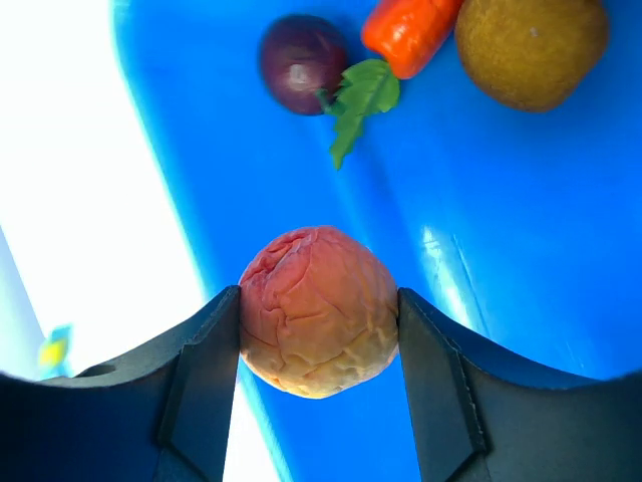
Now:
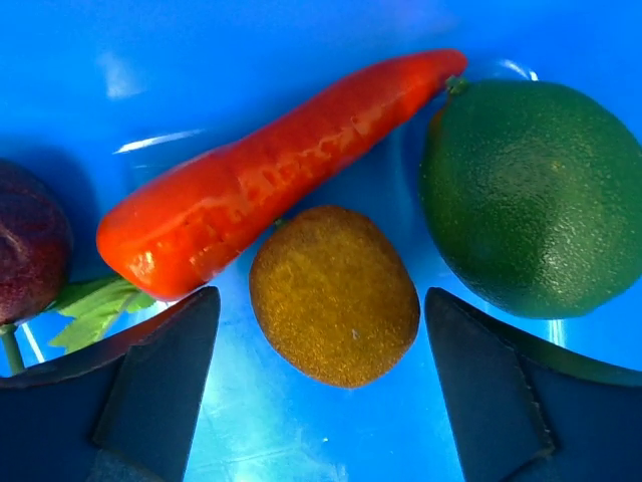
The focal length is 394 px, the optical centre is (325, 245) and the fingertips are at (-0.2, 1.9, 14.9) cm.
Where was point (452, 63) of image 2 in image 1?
out of view
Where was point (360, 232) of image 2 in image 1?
out of view
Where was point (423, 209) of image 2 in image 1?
out of view
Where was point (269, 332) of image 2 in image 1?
[469, 62]
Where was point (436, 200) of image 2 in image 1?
out of view
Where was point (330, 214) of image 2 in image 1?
out of view
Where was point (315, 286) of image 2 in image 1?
[498, 3]
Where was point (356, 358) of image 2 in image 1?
[538, 56]
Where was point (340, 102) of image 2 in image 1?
out of view
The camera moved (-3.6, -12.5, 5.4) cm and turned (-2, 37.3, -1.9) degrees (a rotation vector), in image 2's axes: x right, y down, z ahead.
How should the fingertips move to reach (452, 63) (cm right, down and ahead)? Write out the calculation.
Same point in image 1: out of view, so can't triangulate
Depth by eye: about 14.1 cm
Right of the camera = (x - centre x) * depth / focal length = (452 - 325) * 14.1 / 394 = 4.5 cm
Down from the camera = (y - centre y) * depth / focal length = (63 - 245) * 14.1 / 394 = -6.5 cm
Offset = (right, down, depth) - fingertips = (4.5, -6.5, 14.1) - (-0.2, 1.9, 14.9) = (4.7, -8.4, -0.8) cm
Would the fingertips close on that exact spot? no
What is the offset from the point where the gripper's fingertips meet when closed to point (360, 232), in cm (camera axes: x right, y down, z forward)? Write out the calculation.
Same point in image 1: out of view, so can't triangulate
Depth by eye: about 13.3 cm
Right of the camera = (x - centre x) * depth / focal length = (360 - 325) * 13.3 / 394 = 1.2 cm
Down from the camera = (y - centre y) * depth / focal length = (232 - 245) * 13.3 / 394 = -0.4 cm
Offset = (right, down, depth) - fingertips = (1.2, -0.4, 13.3) - (-0.2, 1.9, 14.9) = (1.4, -2.3, -1.6) cm
Would the fingertips close on that exact spot? no
